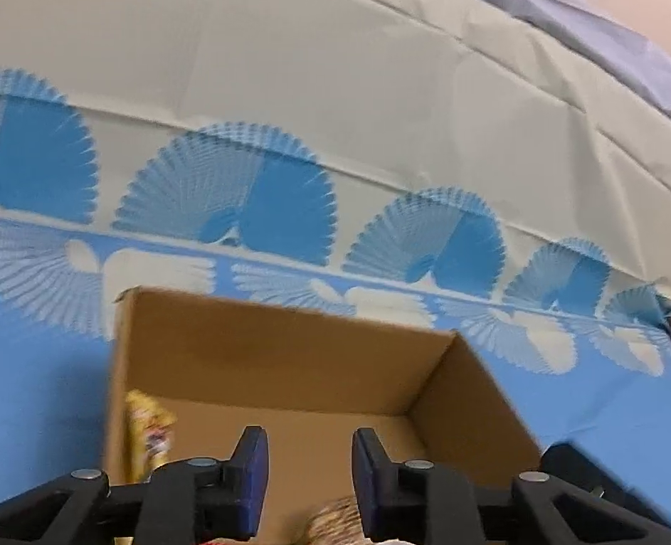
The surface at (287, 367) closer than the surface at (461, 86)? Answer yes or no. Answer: Yes.
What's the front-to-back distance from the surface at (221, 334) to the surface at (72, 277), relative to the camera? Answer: Around 139mm.
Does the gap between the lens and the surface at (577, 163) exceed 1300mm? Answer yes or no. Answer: No.
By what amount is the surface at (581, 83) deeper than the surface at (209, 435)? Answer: Around 370mm.
